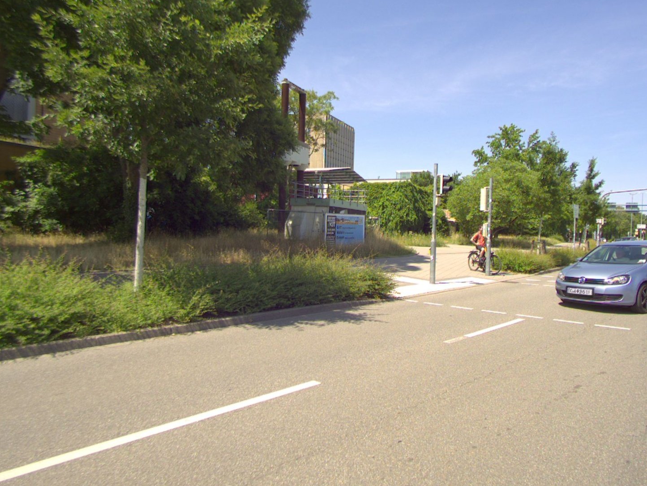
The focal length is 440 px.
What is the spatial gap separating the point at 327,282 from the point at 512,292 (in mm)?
5646

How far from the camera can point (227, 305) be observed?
7651 millimetres

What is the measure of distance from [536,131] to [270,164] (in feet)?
167

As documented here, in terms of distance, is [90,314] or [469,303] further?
[469,303]

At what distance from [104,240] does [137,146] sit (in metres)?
12.4

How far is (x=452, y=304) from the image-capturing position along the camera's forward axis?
9501mm

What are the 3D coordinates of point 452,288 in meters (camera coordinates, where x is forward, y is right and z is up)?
(12.33, 3.61, -1.22)

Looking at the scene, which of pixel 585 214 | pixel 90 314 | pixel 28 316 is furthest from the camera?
pixel 585 214

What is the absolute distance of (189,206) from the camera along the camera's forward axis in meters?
23.9

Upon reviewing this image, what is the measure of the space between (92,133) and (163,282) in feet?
8.26

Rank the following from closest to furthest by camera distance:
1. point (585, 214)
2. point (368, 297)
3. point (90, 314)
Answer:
1. point (90, 314)
2. point (368, 297)
3. point (585, 214)

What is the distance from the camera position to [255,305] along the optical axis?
26.3 feet

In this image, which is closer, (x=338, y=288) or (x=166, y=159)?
(x=166, y=159)

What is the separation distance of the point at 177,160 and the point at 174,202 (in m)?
17.0

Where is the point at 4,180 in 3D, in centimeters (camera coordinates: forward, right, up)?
(2270, -1591, 301)

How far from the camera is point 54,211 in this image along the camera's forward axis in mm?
22361

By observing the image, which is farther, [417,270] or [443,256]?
[443,256]

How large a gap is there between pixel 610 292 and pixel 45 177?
24567 mm

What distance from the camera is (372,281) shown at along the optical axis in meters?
10.0

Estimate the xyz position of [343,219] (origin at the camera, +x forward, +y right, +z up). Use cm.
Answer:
(2331, 108, 119)

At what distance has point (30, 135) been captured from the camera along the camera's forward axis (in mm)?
12383

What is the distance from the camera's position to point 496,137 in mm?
58448

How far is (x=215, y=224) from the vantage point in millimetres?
30024
